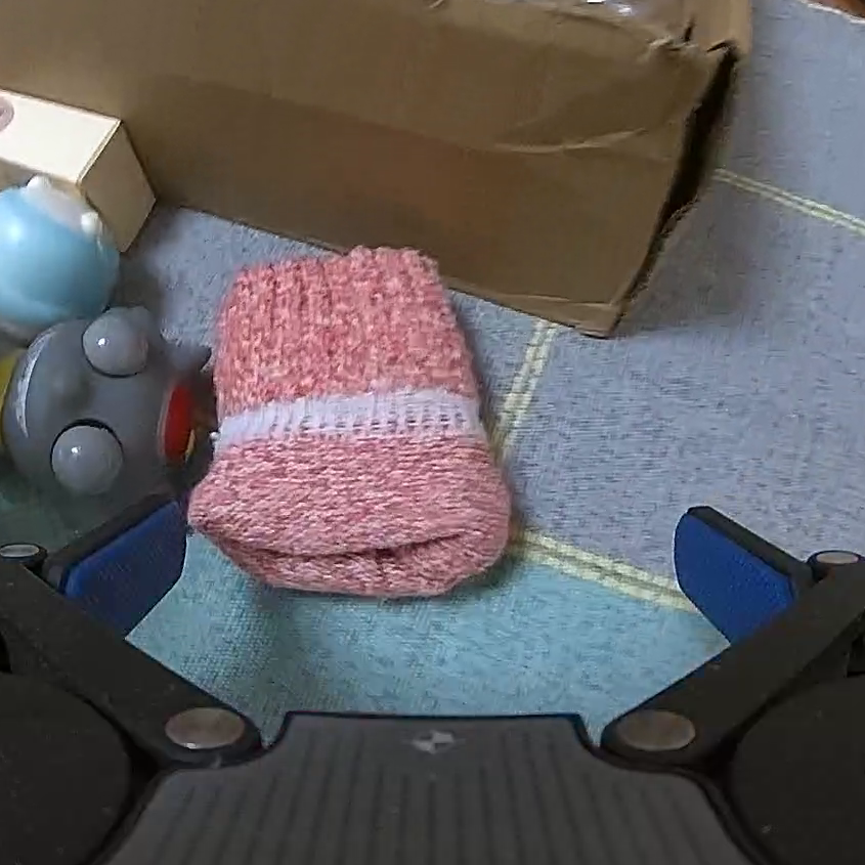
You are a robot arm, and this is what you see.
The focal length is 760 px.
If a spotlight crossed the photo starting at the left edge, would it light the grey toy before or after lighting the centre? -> Before.
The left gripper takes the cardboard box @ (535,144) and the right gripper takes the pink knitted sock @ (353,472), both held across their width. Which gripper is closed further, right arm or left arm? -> Right arm.
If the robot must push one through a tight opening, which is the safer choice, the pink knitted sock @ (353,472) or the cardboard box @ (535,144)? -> The pink knitted sock.
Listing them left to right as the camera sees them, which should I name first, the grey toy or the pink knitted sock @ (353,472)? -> The grey toy.
